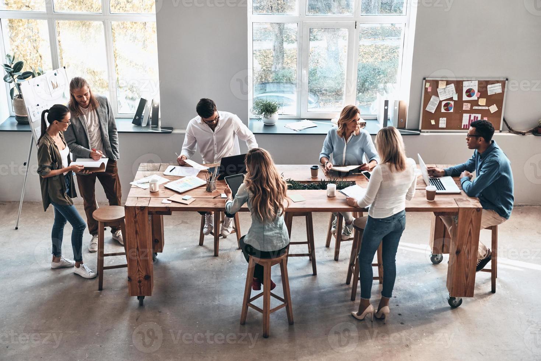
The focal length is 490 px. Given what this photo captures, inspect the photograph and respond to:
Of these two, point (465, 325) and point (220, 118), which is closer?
point (465, 325)

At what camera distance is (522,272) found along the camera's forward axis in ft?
14.6

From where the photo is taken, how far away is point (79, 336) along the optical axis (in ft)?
11.7

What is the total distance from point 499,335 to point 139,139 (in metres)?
4.08

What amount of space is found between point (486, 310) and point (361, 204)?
1.43 metres

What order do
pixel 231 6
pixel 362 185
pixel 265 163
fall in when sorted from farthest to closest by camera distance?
pixel 231 6 → pixel 362 185 → pixel 265 163

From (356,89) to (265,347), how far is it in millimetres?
3518

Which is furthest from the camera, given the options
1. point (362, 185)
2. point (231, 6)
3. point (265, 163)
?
point (231, 6)

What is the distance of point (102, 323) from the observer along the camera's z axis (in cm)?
374

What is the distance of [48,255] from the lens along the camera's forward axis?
4707 millimetres

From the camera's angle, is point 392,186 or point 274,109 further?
point 274,109

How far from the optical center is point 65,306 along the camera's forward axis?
3.94m

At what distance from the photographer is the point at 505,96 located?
557 centimetres

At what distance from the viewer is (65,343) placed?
3502mm

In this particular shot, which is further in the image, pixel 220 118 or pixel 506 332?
pixel 220 118

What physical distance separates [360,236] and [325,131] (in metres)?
1.94

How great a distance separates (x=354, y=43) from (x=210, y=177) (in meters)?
2.69

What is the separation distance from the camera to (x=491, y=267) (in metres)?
4.20

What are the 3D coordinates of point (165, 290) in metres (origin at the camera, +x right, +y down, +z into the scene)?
(-0.89, 0.93, 4.18)

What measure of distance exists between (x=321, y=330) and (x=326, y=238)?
146 cm

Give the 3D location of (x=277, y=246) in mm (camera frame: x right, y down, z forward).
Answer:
(48, 453, 3385)

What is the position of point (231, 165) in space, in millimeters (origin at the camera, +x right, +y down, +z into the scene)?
(-324, -123, 4062)

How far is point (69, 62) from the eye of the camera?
19.0ft
